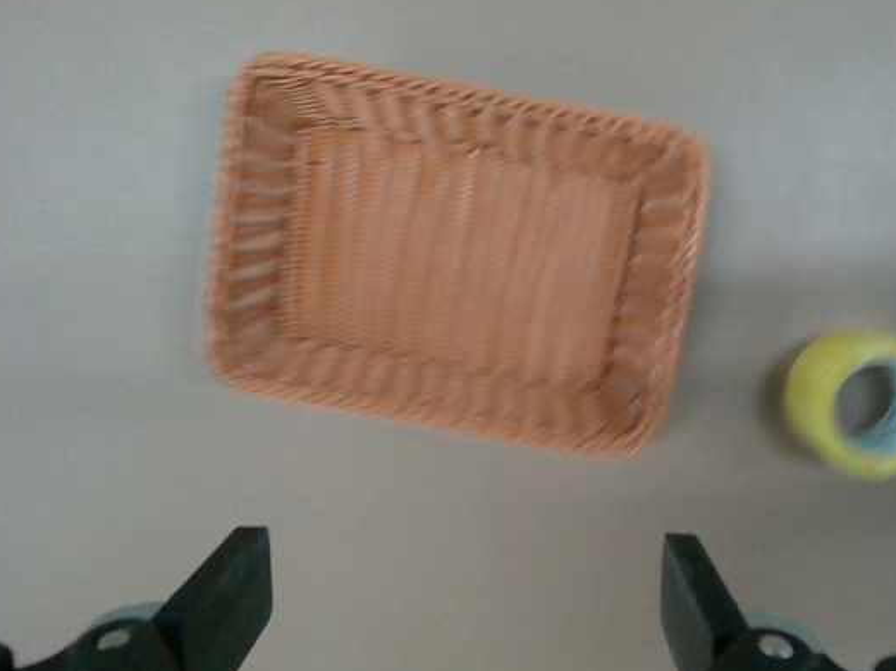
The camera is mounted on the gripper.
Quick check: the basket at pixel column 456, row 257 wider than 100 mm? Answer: yes
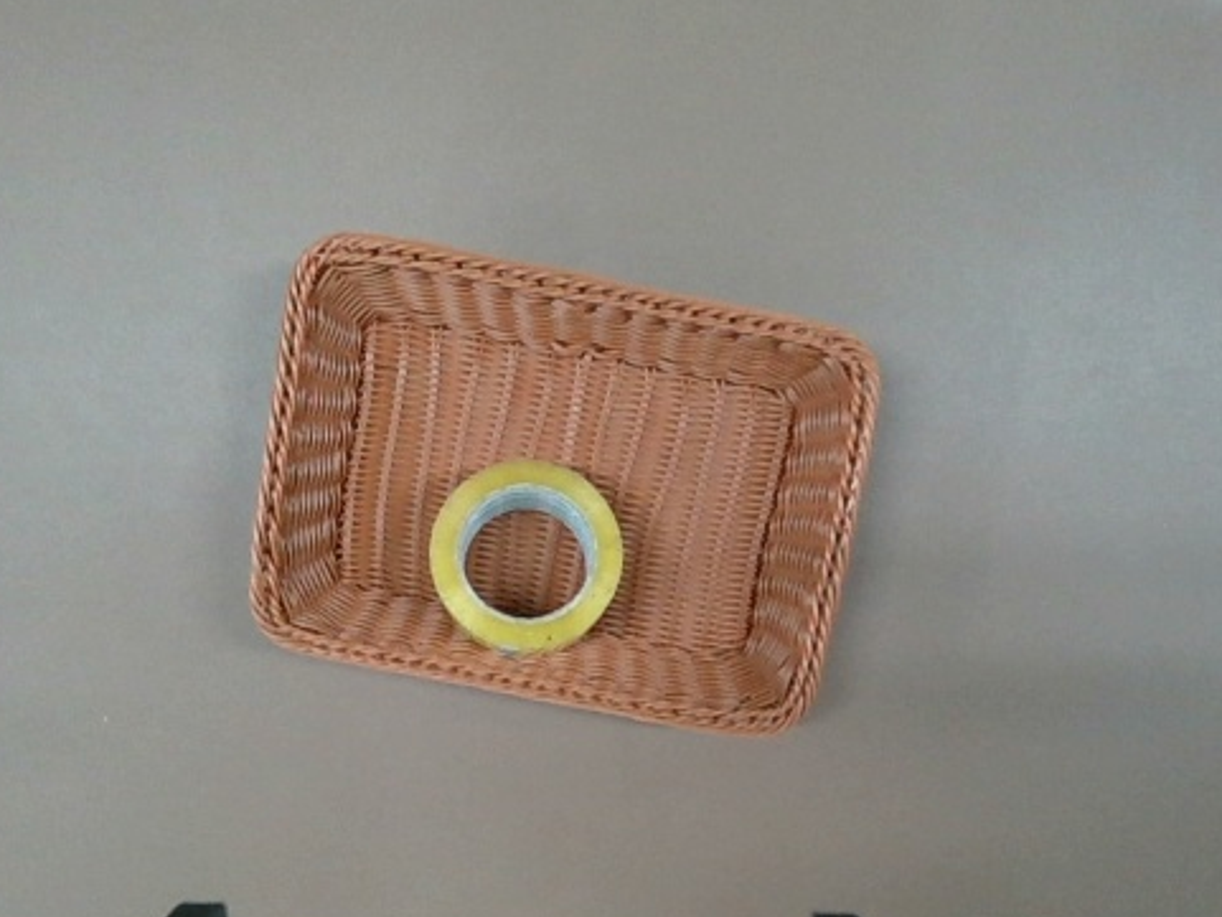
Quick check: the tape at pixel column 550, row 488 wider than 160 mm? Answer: no
